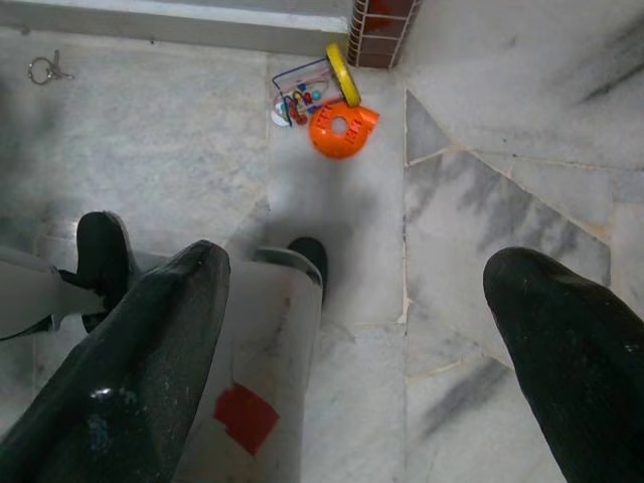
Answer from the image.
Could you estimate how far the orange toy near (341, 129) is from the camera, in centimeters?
59.9 cm
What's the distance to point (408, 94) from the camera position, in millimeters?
613 mm
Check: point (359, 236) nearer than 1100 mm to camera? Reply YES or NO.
YES
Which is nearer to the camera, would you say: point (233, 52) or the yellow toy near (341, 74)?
the yellow toy near (341, 74)
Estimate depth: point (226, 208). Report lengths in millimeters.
630 mm
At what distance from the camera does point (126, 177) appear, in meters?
0.633 m
